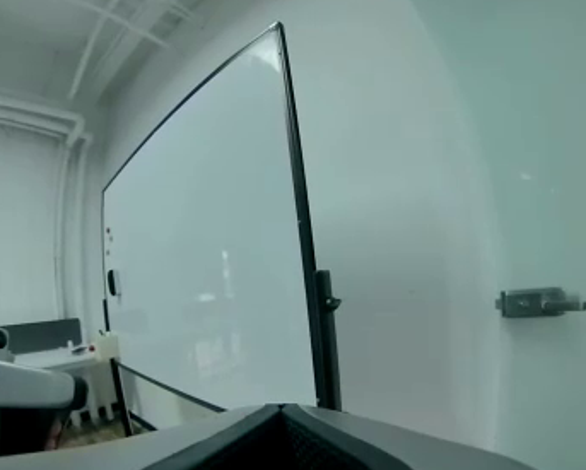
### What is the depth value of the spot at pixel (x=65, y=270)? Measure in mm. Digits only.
2038

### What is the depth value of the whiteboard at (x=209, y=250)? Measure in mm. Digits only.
621

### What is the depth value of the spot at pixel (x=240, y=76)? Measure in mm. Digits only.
607

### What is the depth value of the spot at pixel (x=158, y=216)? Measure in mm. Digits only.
805

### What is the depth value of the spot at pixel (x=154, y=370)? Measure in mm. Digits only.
790

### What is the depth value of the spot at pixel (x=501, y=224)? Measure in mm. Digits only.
713

